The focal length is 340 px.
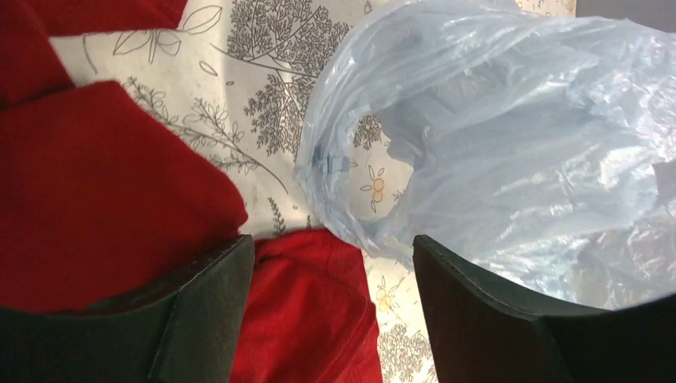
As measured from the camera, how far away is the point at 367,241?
205mm

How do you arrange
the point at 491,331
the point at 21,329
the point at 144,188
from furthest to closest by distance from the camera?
the point at 144,188 > the point at 491,331 > the point at 21,329

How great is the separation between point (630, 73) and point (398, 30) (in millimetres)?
117

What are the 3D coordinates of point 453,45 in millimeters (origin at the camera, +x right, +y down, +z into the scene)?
(56, -74, 168)

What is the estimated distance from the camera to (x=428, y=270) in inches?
4.95

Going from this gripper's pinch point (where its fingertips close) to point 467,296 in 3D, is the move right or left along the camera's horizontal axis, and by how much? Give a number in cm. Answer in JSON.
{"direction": "right", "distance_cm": 3.5}

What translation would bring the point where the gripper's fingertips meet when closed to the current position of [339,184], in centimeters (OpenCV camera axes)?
(0.2, -2.5, 4.9)

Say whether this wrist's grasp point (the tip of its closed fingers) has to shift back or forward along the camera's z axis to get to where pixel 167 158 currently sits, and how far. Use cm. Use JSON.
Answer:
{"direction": "back", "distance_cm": 3.2}

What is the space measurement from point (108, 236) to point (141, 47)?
3.03 inches

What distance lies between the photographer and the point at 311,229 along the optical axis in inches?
7.82

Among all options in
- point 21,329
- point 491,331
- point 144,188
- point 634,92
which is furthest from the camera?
point 634,92

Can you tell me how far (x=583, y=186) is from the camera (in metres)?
0.17

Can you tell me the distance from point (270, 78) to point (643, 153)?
19.3 centimetres

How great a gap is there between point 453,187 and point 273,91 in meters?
0.11

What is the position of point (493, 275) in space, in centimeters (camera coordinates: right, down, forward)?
(4.4, 2.3, 9.7)

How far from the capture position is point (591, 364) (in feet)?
0.17

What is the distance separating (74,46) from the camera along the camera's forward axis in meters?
0.12

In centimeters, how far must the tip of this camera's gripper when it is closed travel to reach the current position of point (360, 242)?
5.9

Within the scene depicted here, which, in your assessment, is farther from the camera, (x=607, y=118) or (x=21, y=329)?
(x=607, y=118)

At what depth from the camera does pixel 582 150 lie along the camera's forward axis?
17.1 cm

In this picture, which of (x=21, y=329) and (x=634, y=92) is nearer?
(x=21, y=329)

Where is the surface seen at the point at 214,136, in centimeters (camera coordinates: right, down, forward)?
(-5.8, -2.8, 15.9)

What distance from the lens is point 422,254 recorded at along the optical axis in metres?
0.13

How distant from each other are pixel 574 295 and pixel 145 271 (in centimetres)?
21.9

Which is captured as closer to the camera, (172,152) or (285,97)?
(172,152)

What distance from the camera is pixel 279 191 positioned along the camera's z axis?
7.30 inches

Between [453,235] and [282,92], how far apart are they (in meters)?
0.12
